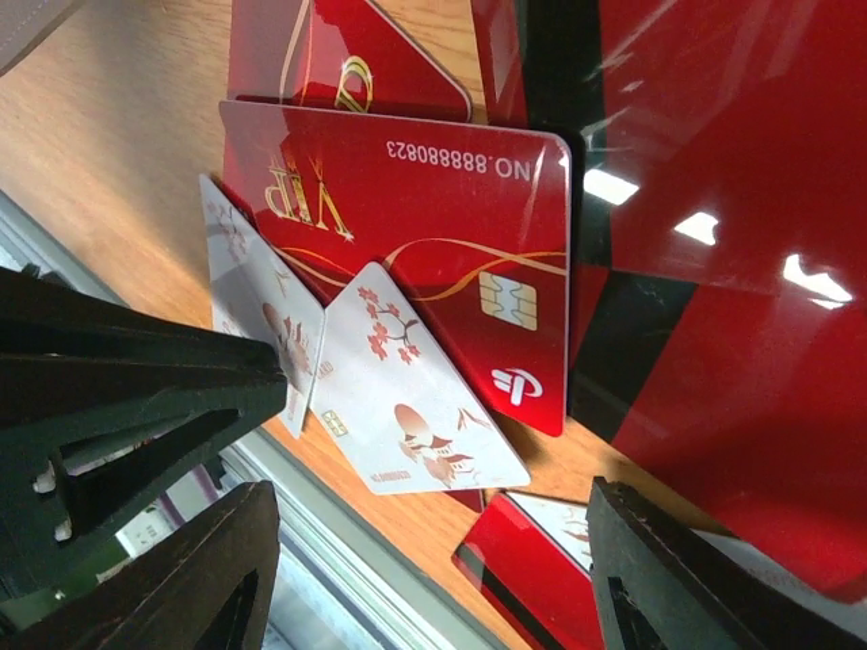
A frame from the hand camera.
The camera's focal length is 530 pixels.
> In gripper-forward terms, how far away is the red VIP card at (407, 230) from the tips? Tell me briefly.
Approximately 2.2 cm.
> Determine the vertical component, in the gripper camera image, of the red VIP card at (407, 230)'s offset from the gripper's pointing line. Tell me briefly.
Move 4.5 cm up.
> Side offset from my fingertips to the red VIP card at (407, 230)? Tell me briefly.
It's 0.5 cm left.
